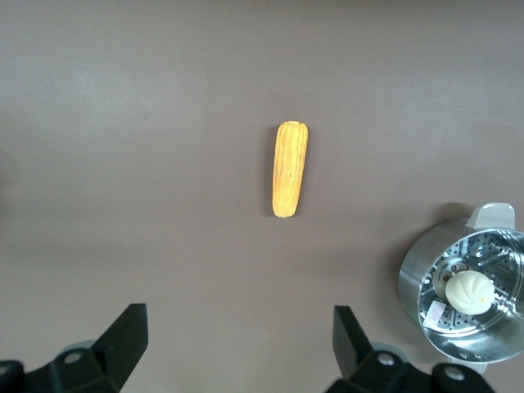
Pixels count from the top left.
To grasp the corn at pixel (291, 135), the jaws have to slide right.
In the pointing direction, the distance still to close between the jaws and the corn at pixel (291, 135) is 34.8 centimetres.
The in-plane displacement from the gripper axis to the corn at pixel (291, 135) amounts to 5.7 centimetres to the right and 11.8 centimetres up.
